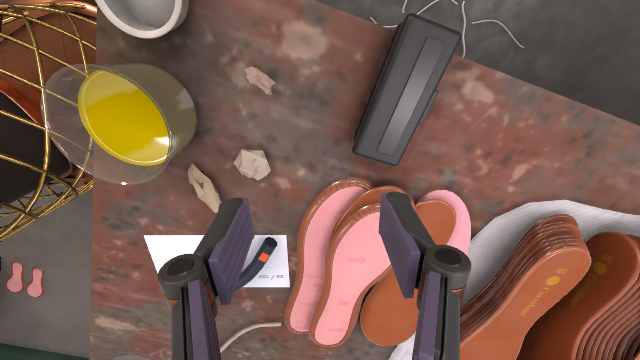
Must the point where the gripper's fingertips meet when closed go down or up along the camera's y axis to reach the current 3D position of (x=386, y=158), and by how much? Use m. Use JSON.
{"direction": "up", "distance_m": 0.042}

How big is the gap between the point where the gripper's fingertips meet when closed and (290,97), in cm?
15.2

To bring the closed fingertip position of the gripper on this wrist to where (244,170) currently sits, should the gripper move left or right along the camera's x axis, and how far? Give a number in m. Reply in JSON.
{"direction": "left", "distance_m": 0.072}

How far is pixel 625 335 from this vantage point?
313mm

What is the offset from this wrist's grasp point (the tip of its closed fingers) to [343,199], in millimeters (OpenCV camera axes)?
(27, -2, 158)

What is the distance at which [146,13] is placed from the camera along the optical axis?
0.714 feet

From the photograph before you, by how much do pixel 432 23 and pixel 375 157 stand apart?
109 millimetres

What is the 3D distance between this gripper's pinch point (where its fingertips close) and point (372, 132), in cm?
12.9

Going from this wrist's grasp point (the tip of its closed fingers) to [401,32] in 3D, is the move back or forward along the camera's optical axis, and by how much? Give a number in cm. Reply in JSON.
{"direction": "forward", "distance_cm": 6.9}

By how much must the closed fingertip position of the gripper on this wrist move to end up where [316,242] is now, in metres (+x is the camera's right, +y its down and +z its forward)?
(-0.002, 0.049, 0.184)

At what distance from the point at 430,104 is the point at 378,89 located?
0.157 ft

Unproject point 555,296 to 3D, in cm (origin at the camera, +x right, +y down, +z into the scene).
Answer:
(24.7, 12.2, 29.1)

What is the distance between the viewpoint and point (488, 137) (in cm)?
26.7

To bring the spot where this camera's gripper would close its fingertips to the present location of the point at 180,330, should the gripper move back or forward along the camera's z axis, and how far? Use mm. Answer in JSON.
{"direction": "back", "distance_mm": 53}

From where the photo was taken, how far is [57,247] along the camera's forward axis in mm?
1280

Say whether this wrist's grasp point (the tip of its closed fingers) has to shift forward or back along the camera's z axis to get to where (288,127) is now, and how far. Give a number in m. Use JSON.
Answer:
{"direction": "forward", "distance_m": 0.128}

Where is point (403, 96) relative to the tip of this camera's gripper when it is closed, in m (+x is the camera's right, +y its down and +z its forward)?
(0.069, -0.089, 0.087)

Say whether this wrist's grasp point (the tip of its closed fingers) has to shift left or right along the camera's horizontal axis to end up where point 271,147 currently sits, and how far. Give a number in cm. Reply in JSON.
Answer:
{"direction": "left", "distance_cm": 4.5}

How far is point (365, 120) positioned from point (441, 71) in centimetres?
6.8

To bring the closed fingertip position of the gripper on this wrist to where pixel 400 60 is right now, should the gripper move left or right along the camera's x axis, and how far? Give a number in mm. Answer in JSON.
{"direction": "right", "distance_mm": 63}
